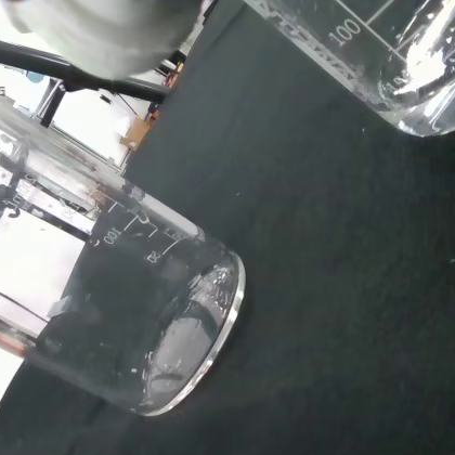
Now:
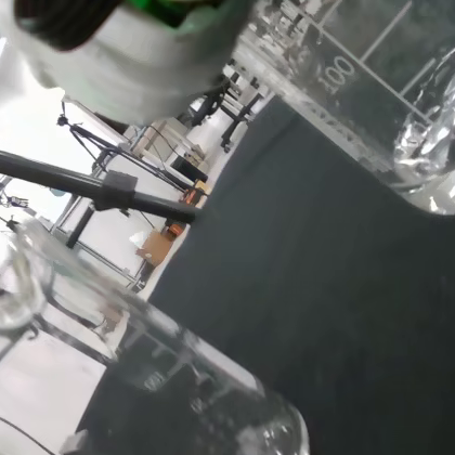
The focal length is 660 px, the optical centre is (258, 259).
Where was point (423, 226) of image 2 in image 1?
hidden
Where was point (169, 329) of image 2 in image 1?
[117, 185]
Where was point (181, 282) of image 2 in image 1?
[151, 159]
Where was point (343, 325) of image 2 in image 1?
[282, 182]
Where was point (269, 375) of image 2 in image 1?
[220, 232]
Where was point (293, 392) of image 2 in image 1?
[238, 244]
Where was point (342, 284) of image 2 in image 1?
[285, 146]
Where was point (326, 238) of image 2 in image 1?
[276, 106]
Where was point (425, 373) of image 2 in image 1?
[339, 214]
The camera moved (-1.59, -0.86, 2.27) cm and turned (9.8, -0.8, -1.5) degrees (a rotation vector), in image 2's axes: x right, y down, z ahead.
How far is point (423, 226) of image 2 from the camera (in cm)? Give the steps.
Same point in image 1: hidden, so can't triangulate
Depth by eye: about 21.7 cm
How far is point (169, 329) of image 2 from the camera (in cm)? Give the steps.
Same point in image 1: (117, 185)
Lens distortion: small
Without the rotation = (117, 185) rotated by (-9.8, 0.8, 1.5) degrees = (128, 295)
Disparity in x = 128 - 169 = -41 px
Pixels from centre = 128 - 258 = -130 px
Depth = (focal length * move right - pixels from centre * move ahead) / disparity = (660 * (-1.59) - (-130) * 2.27) / (-41) = (-1049.4 - (-295.1)) / (-41) = -754.3 / (-41) = 18.4 cm
